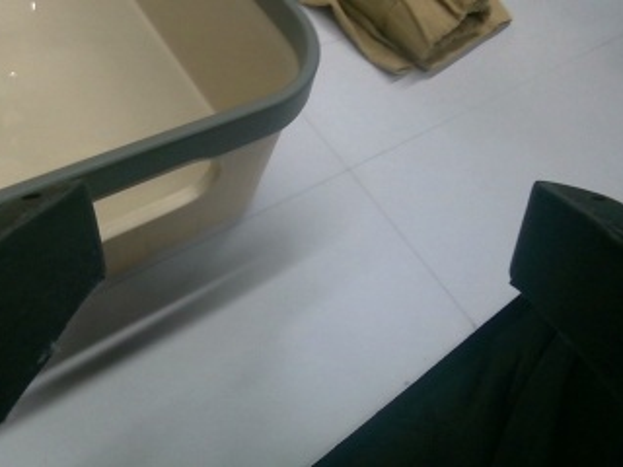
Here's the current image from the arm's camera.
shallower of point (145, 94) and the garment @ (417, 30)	point (145, 94)
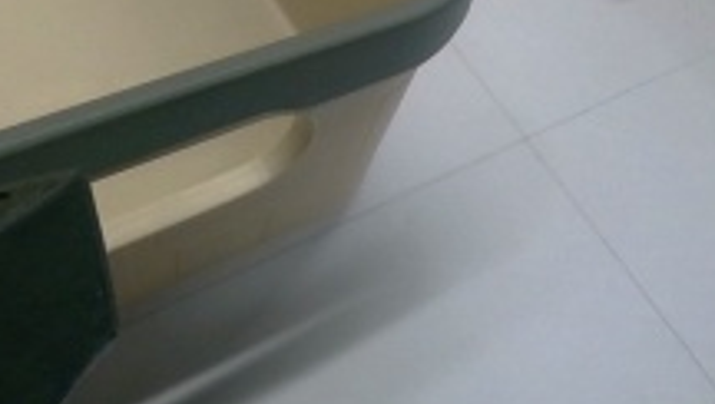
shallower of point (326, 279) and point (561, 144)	point (326, 279)
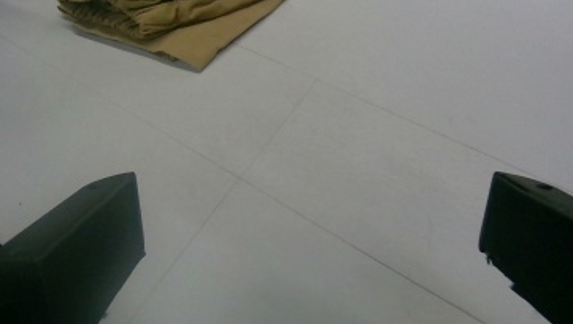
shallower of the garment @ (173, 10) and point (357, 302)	point (357, 302)
